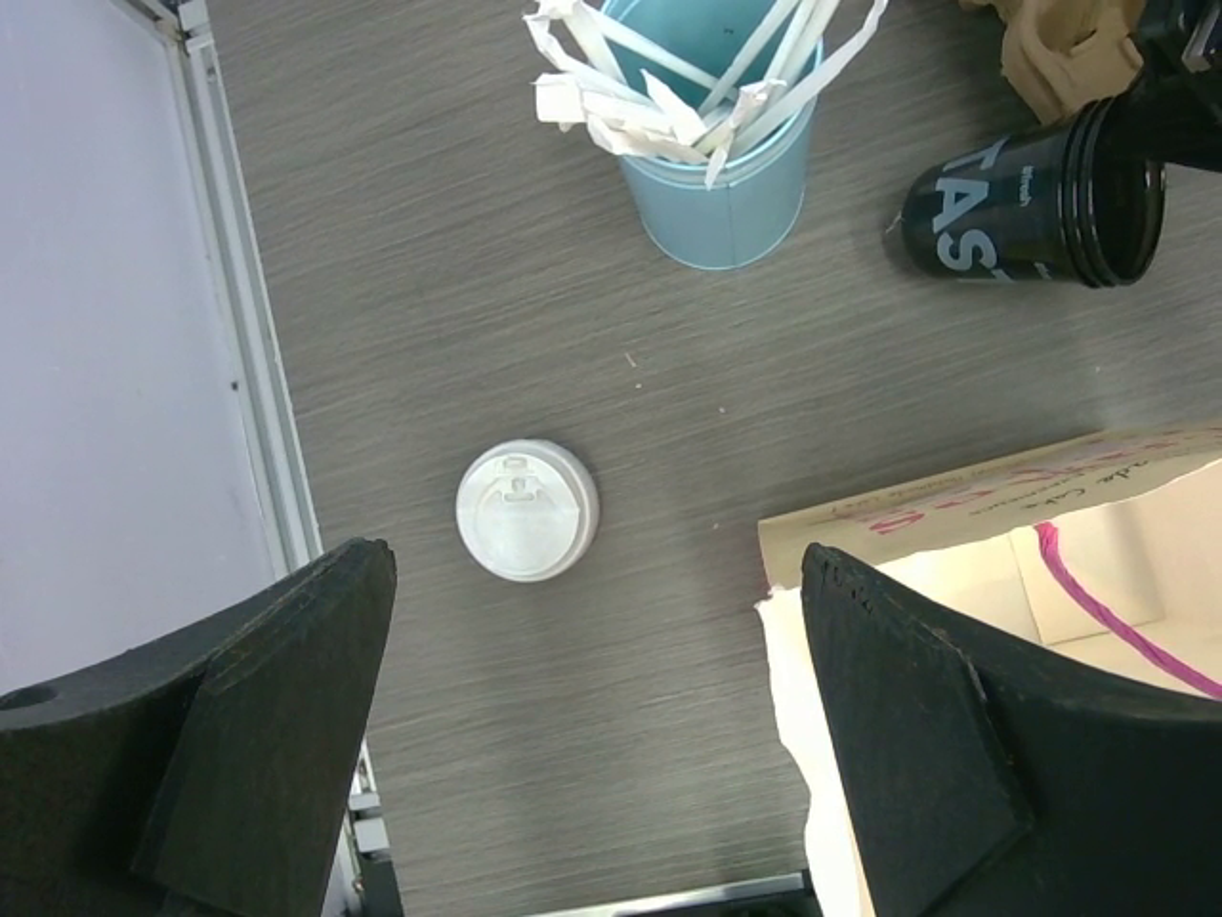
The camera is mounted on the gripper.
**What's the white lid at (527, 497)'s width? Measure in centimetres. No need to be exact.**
9

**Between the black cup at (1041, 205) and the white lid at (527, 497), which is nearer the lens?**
black cup

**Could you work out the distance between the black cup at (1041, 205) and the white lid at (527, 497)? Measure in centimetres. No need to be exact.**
31

